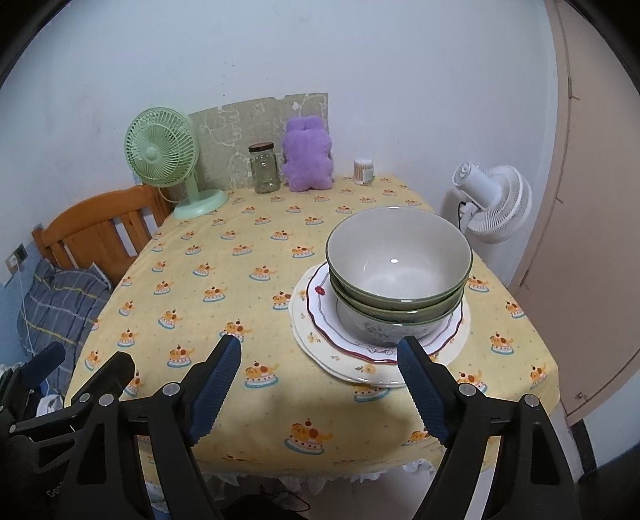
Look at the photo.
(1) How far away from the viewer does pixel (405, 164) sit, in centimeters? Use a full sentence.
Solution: Relative to the camera, pixel (405, 164) sits at a depth of 73.8 centimeters.
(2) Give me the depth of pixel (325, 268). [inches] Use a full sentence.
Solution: Relative to the camera, pixel (325, 268) sits at a depth of 12.1 inches.
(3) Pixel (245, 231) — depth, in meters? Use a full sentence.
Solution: Relative to the camera, pixel (245, 231) sits at a depth of 0.503 meters.
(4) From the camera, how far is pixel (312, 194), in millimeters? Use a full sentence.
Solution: From where the picture was taken, pixel (312, 194) is about 633 millimeters away.
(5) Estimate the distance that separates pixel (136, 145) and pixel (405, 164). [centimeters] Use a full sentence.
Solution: The 3D distance between pixel (136, 145) and pixel (405, 164) comes to 80.3 centimeters.
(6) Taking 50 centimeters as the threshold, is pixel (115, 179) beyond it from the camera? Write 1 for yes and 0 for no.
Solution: 1
